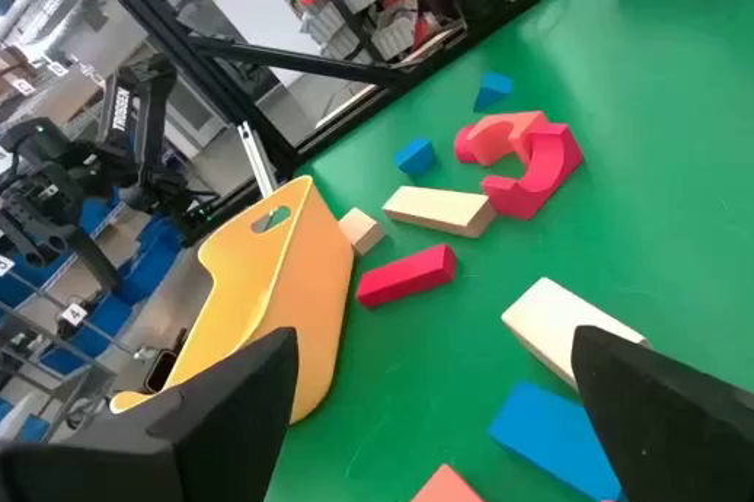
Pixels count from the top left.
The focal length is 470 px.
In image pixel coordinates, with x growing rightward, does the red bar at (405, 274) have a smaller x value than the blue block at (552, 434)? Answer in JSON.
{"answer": "yes"}
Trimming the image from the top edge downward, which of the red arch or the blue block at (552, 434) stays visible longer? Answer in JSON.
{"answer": "the blue block"}
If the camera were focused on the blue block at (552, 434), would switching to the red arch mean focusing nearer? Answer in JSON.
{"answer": "no"}
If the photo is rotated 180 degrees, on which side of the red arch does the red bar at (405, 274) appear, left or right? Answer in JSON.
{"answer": "right"}
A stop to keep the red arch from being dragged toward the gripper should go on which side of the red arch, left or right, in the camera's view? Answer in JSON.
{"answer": "left"}
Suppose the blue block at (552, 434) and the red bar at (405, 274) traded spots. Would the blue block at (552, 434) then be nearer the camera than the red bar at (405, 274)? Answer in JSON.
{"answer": "no"}
